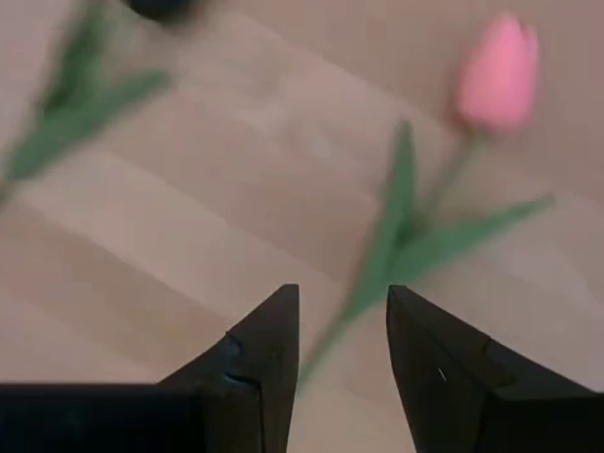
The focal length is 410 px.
depth of the pink tulip at [497, 78]
(a) 16.8 centimeters (b) 11.1 centimeters (c) 7.4 centimeters
Answer:
a
How far does the surface at [350, 417] lie from the point of view of this shot?
(a) 14.8 centimeters (b) 21.0 centimeters
Answer:
b
How far does the surface at [127, 29] lie from the point of view of this shot?
(a) 20.5 centimeters (b) 88.6 centimeters (c) 9.8 centimeters (d) 42.6 centimeters
Answer:
a
What's the distance to the surface at [402, 266] from the camera position?
(a) 19.4 centimeters (b) 12.3 centimeters
Answer:
a
Could you check which is nearer to the camera, the surface at [1, 336] or the surface at [600, 161]?
(a) the surface at [1, 336] (b) the surface at [600, 161]
Answer:
b
Can you tell how far the surface at [480, 266] is from the camera?
(a) 30.2 centimeters (b) 20.0 centimeters
Answer:
b
What's the camera depth reading for the surface at [412, 111]?
(a) 11.4 centimeters (b) 6.6 centimeters (c) 19.7 centimeters (d) 3.8 centimeters
Answer:
c
